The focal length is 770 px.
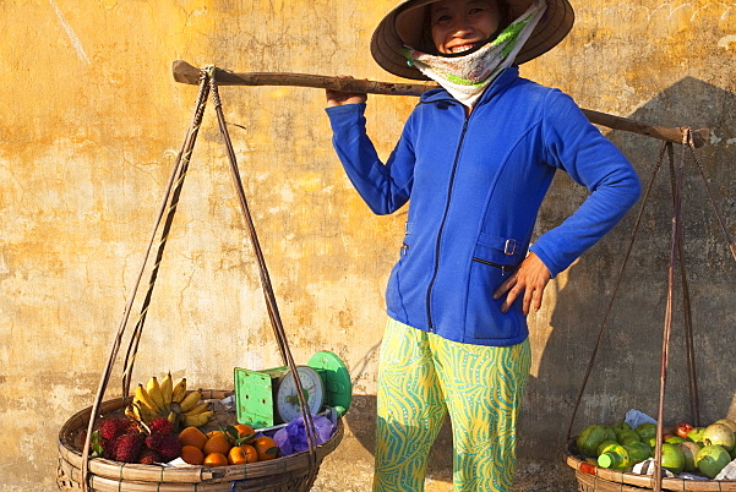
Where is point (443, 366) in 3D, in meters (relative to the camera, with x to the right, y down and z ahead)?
(0.24, 0.38, 2.37)

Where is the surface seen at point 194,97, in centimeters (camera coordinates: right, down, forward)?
(-67, -57, 304)

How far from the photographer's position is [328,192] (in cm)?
305

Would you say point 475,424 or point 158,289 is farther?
point 158,289

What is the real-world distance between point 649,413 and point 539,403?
1.51ft

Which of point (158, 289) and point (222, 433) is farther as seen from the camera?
point (158, 289)

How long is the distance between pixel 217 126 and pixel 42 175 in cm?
72

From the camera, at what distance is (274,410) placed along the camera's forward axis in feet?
8.08

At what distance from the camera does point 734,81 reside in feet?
9.58

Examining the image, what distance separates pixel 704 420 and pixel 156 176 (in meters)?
2.41

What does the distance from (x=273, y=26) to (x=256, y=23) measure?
7 cm

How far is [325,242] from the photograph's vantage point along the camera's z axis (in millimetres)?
3075

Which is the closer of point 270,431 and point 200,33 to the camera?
point 270,431

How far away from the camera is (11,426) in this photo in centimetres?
324

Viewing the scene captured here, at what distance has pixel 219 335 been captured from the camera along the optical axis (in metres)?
3.14

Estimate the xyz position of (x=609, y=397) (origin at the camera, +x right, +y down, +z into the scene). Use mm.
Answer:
(989, 620, 3084)

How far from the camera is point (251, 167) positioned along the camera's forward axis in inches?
120

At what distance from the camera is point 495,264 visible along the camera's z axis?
2.25 meters

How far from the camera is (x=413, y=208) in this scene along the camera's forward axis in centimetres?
243

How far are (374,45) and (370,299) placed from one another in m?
1.05

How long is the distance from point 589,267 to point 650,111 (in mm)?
646
